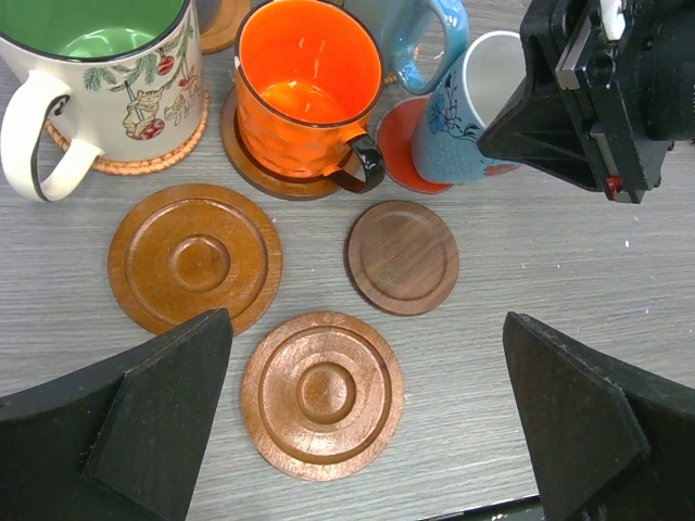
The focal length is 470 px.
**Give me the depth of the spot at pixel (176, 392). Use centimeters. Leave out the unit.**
11.0

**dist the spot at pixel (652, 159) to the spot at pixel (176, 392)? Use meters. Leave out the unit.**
0.195

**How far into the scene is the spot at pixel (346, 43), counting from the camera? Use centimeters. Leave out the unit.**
30.2

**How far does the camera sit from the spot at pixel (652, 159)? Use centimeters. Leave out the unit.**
18.5

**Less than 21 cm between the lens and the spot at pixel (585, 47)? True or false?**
True

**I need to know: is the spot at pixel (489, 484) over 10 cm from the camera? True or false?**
True

